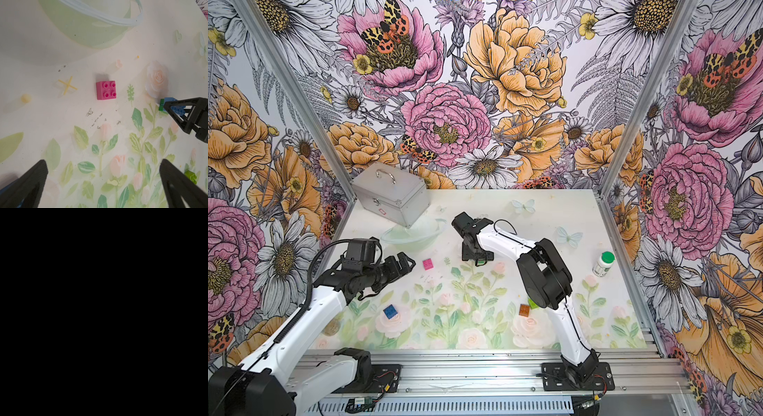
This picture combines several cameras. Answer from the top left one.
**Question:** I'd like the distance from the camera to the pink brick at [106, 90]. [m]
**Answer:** About 0.210 m

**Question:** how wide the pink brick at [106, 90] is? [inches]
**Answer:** About 1.4 in

